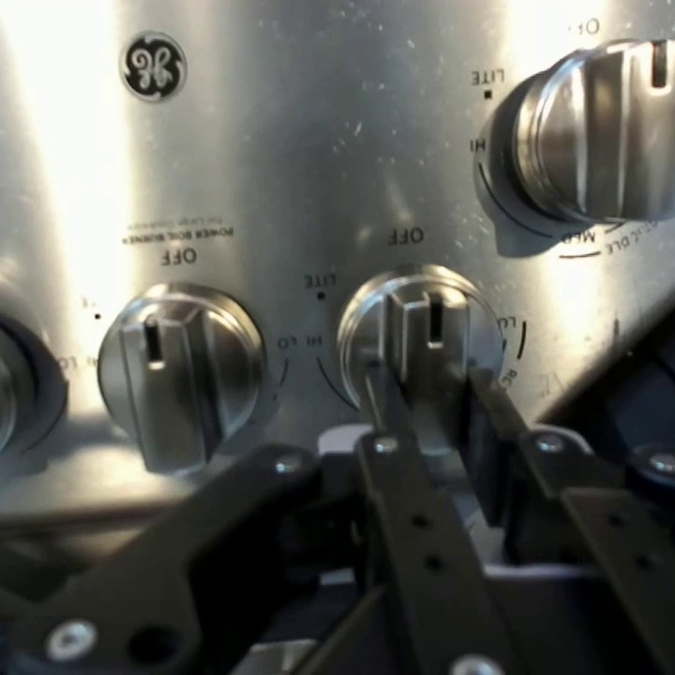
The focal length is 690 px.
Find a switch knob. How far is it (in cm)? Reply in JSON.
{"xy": [180, 350], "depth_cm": 15.3}
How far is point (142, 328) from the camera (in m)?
0.15
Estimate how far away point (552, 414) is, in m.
0.20
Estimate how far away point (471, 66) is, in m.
0.17
